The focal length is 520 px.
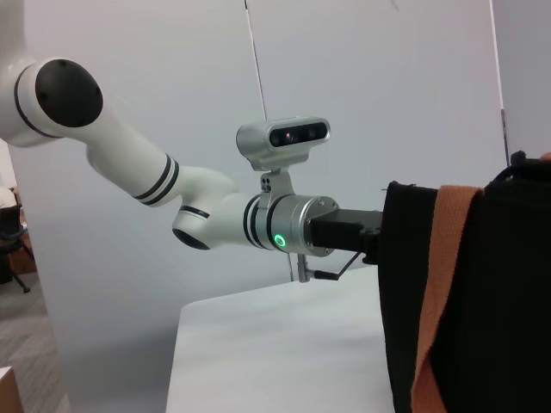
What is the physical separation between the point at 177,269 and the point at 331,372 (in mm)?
382

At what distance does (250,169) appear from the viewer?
0.85m

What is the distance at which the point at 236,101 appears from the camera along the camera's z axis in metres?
0.83

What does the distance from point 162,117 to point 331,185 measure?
0.971 feet

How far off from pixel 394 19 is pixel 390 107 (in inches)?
5.55

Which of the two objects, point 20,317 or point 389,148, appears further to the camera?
point 20,317

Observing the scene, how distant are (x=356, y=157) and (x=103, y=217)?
42.4 cm

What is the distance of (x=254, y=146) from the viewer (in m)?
0.55

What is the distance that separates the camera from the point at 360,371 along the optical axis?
0.56m

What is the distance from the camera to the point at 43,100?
48.7cm

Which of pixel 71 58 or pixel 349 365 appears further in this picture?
pixel 71 58

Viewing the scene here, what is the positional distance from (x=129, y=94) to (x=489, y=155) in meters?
0.61

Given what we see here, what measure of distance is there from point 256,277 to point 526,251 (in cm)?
62.8

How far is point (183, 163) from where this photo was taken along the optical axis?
32.88 inches

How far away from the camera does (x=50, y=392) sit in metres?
1.91

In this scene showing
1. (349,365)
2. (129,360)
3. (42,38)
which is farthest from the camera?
(129,360)

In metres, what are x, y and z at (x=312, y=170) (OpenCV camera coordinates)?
(0.051, -0.062, 0.865)

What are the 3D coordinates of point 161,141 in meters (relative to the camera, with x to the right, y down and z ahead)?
(-0.190, -0.105, 0.826)

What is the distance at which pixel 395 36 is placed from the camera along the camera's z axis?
857 millimetres

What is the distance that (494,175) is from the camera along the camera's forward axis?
0.91 m

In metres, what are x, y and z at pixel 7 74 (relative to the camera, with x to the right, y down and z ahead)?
(-0.260, -0.127, 0.499)

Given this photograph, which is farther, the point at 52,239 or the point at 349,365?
the point at 52,239

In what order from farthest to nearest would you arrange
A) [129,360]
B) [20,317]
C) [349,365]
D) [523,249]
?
[20,317] > [129,360] > [349,365] > [523,249]
